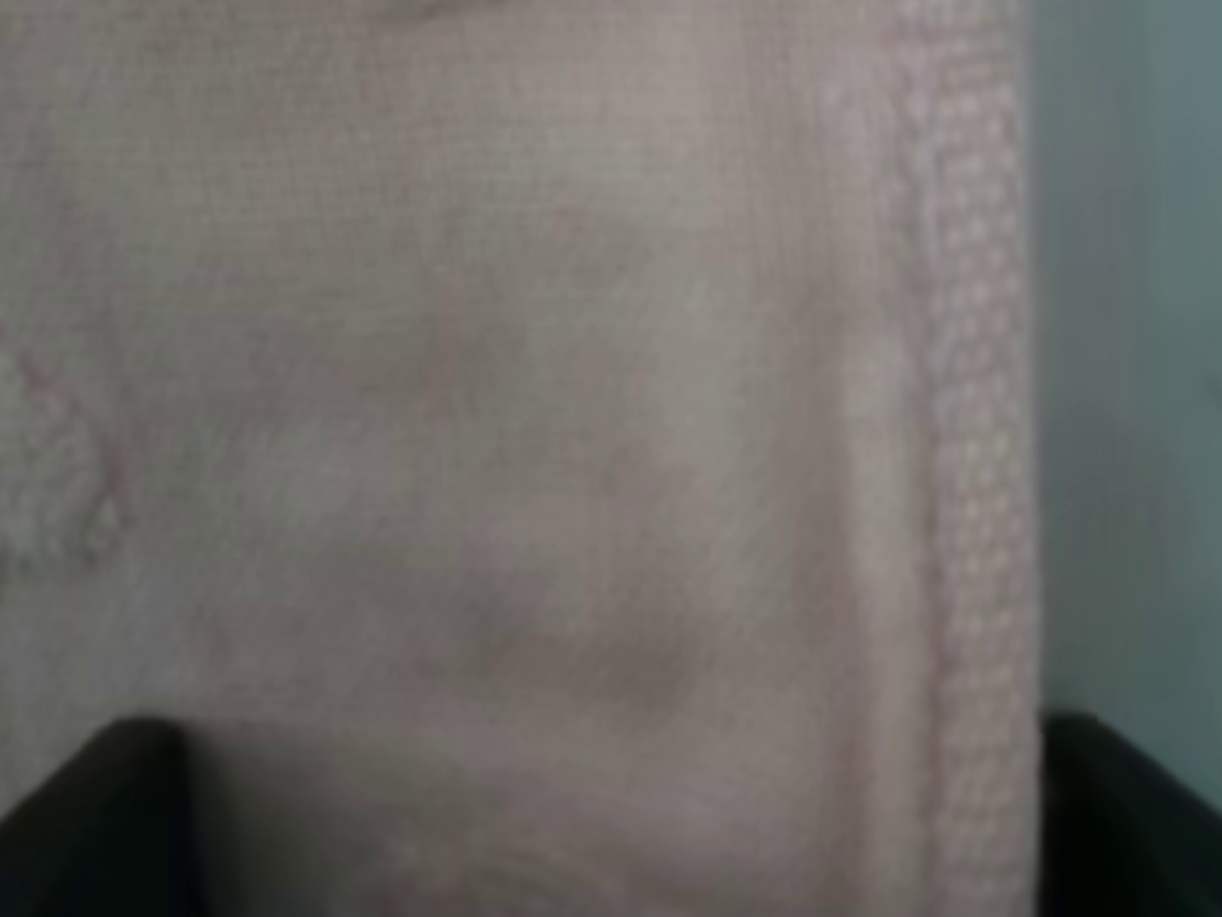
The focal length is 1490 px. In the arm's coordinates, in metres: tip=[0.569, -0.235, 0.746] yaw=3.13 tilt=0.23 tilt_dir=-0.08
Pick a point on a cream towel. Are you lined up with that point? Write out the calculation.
Cream towel: at (460, 209)
Spot straight below the gripper: (585, 757)
Error right in the picture: about -0.009 m
Error up in the picture: about 0.046 m
Picture right, in the arm's axes = (cos(yaw), sin(yaw)) = (cos(3.13), sin(3.13)) = (-1.000, 0.012)
Picture up, in the arm's axes = (-sin(yaw), cos(yaw)) = (-0.012, -1.000)
Move = error right * picture right + error up * picture up = -0.009 * (-1.000, 0.012) + 0.046 * (-0.012, -1.000) = (0.008, -0.046) m
New position = tip + move = (0.569, -0.235) + (0.008, -0.046) = (0.577, -0.281) m
Length of the move = sqrt(0.008^2 + (-0.046)^2) = 0.047 m
Lined up (within 0.02 m)? 0.047 >= 0.02, so no
